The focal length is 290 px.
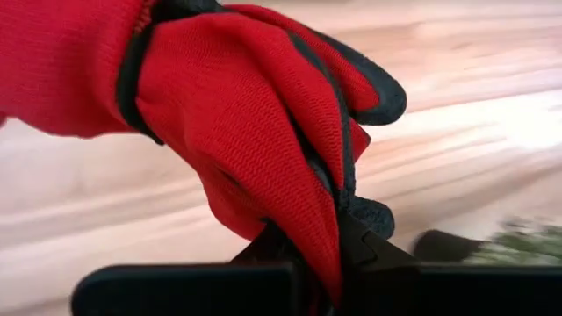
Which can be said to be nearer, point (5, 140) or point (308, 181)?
point (308, 181)

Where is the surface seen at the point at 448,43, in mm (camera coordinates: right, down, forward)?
(180, -128, 307)

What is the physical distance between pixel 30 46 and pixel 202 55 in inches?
1.87

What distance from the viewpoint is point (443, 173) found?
33.9 centimetres

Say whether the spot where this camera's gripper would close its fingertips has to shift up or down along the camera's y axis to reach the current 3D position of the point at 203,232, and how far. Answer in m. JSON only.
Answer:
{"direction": "down", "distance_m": 0.044}

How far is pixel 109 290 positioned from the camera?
36mm

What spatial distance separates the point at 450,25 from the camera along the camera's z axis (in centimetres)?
30.4

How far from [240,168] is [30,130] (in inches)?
8.17

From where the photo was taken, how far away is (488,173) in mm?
367

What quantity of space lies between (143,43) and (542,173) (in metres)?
0.531

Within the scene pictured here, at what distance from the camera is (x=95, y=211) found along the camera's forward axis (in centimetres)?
21.5

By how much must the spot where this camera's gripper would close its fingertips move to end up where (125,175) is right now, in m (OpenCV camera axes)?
(-0.132, -0.008, 0.109)

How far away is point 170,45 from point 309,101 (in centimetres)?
4.2

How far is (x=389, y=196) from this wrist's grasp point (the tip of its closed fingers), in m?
0.234

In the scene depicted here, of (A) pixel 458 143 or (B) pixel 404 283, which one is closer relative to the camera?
(B) pixel 404 283

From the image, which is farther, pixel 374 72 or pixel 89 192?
pixel 89 192

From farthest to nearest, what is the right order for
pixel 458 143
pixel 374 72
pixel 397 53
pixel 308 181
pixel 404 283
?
1. pixel 458 143
2. pixel 397 53
3. pixel 374 72
4. pixel 308 181
5. pixel 404 283

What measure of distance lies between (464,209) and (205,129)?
0.393 meters

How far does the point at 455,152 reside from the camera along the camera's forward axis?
339mm

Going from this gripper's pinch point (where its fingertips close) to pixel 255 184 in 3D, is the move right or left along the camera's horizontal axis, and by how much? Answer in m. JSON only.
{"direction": "left", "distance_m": 0.017}

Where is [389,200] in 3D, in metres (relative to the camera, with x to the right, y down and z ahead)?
(0.119, 0.045, 0.317)

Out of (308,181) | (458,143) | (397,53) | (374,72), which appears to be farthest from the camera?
(458,143)

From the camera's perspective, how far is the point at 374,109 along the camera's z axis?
0.090 metres

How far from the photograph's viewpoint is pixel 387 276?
0.145 ft

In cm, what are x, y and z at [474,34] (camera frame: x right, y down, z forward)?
(21.6, -14.3, 31.8)

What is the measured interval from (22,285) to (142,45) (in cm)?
23.4

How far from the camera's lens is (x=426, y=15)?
0.954ft
